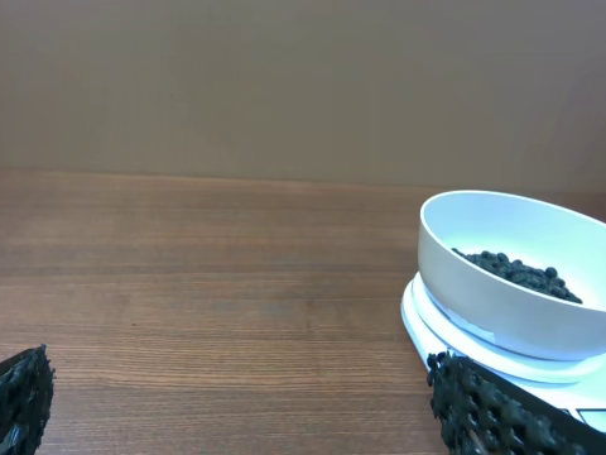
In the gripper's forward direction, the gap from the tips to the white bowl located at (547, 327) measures one hundred twenty-five millimetres.
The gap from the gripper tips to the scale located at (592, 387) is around three hundred twelve millimetres.
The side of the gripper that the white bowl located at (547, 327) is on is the right.
